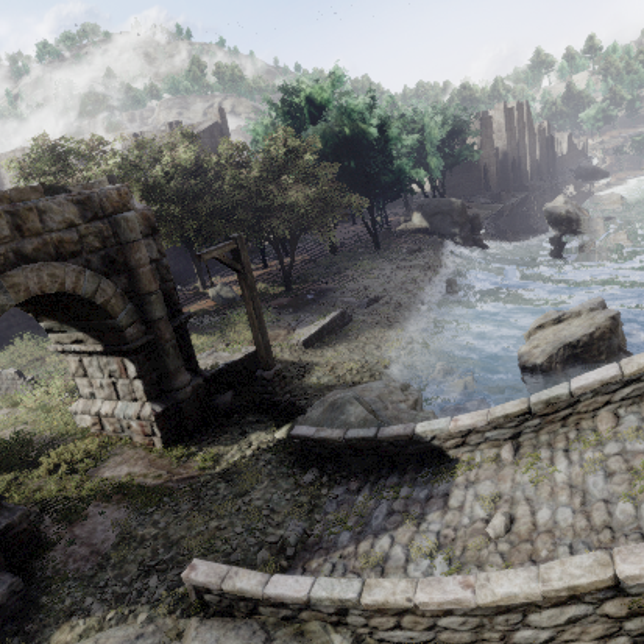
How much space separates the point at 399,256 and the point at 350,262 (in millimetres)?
3660

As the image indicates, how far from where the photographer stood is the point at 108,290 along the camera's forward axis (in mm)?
10839

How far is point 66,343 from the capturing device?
12368 mm

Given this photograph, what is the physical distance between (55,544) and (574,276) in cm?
2860

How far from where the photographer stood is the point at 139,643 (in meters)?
7.04

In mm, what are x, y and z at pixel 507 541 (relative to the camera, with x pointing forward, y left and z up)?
(6707, -2470, -2934)

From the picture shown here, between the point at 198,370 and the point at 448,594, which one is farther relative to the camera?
the point at 198,370

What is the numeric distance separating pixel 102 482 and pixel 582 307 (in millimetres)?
15623

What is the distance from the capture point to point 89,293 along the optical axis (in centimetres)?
1043

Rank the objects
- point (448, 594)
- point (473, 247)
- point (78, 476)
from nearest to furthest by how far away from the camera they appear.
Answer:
point (448, 594) → point (78, 476) → point (473, 247)

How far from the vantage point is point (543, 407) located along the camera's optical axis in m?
8.20

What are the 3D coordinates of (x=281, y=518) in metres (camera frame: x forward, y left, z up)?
(8.97, 0.74, -3.53)

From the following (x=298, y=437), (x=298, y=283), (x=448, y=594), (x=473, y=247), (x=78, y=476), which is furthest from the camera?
(x=473, y=247)

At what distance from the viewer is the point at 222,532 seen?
892cm

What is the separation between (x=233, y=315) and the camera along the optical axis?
2164 centimetres

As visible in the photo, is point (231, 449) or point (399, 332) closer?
point (231, 449)

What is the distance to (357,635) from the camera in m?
6.27

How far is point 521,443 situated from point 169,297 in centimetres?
874

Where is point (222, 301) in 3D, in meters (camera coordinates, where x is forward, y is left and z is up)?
(25.91, 5.23, 1.07)

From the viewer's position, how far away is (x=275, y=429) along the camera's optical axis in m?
12.4

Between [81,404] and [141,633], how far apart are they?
23.9ft

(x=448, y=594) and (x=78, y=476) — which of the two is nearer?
(x=448, y=594)

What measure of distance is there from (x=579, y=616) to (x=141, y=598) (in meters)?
6.38
